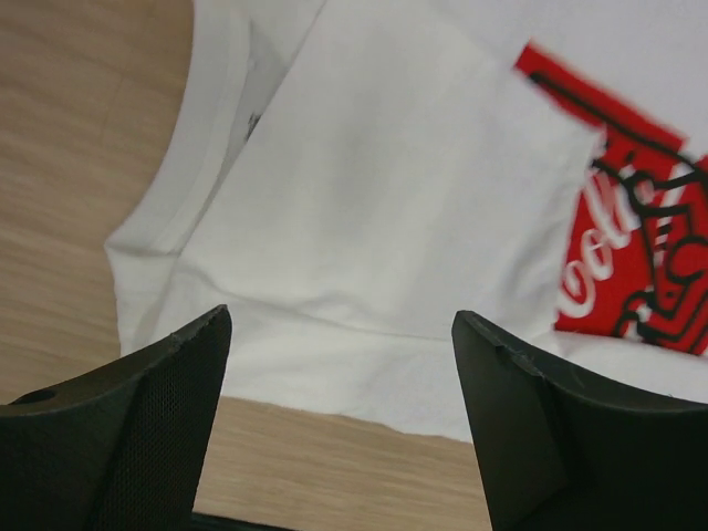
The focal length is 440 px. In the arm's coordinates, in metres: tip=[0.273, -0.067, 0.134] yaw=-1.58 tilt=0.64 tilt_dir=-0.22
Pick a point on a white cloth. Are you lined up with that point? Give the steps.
White cloth: at (399, 190)
Going straight down, the gripper lands at: (316, 246)
Error right in the picture ≈ 0.053 m
Error up in the picture ≈ 0.033 m
Picture right, in the arm's axes = (cos(yaw), sin(yaw)) = (cos(-1.58), sin(-1.58)) = (-0.009, -1.000)
Picture up, in the arm's axes = (-sin(yaw), cos(yaw)) = (1.000, -0.009)
Move = error right × picture right + error up × picture up = 0.053 × (-0.009, -1.000) + 0.033 × (1.000, -0.009) = (0.033, -0.053) m
Target = tip + move = (0.273, -0.067) + (0.033, -0.053) = (0.306, -0.120) m
Distance to move = √(0.033² + (-0.053)²) = 0.062 m
Lined up (within 0.02 m)? 0.062 ≥ 0.02, so no
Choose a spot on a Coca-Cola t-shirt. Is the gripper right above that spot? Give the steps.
Coca-Cola t-shirt: at (617, 63)
Going straight down, the gripper lands at: (316, 246)
Error right in the picture ≈ 0.190 m
Error up in the picture ≈ 0.112 m
Picture right, in the arm's axes = (cos(yaw), sin(yaw)) = (cos(-1.58), sin(-1.58)) = (-0.009, -1.000)
Picture up, in the arm's axes = (-sin(yaw), cos(yaw)) = (1.000, -0.009)
Move = error right × picture right + error up × picture up = 0.190 × (-0.009, -1.000) + 0.112 × (1.000, -0.009) = (0.110, -0.191) m
Target = tip + move = (0.273, -0.067) + (0.110, -0.191) = (0.383, -0.258) m
Distance to move = √(0.110² + (-0.191)²) = 0.220 m
Lined up (within 0.02 m)? 0.220 ≥ 0.02, so no
